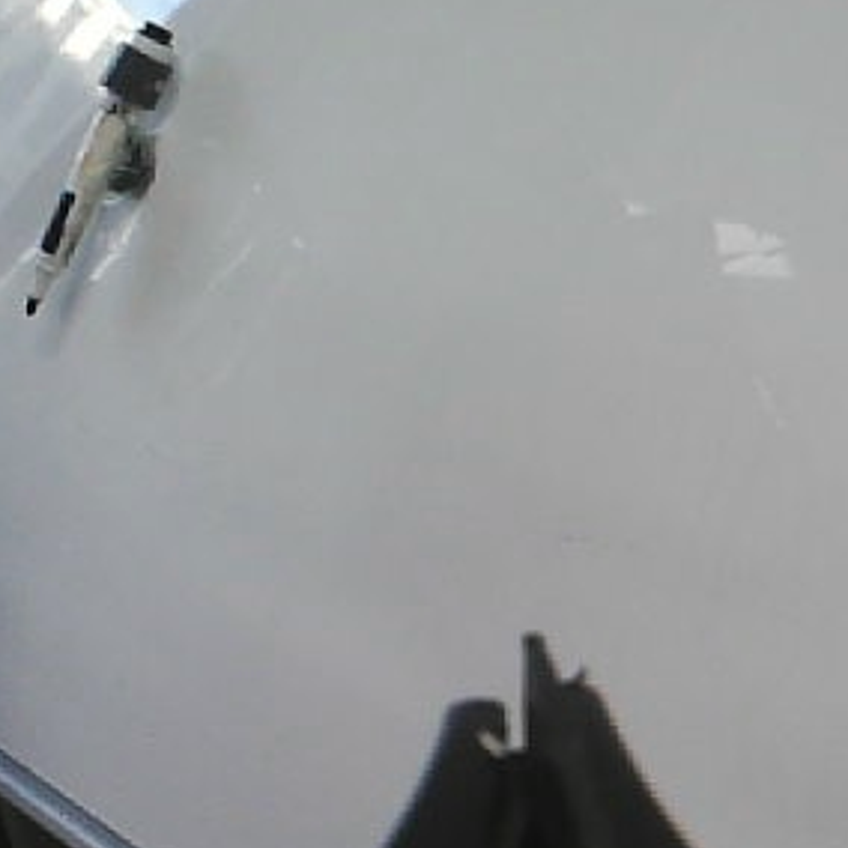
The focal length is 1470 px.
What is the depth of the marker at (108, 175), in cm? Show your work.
Real size ≈ 3.0 cm
Opposite edges: (77, 163), (144, 189)
Size in the image = √((144 − 77)² + (189 − 163)²) = 72 px
Depth = focal length × real size / size in the image = 1470 × 3.0 / 72 = 61.2 cm
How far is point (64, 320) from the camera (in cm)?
67.0
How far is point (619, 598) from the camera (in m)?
0.49
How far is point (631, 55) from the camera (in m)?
0.50
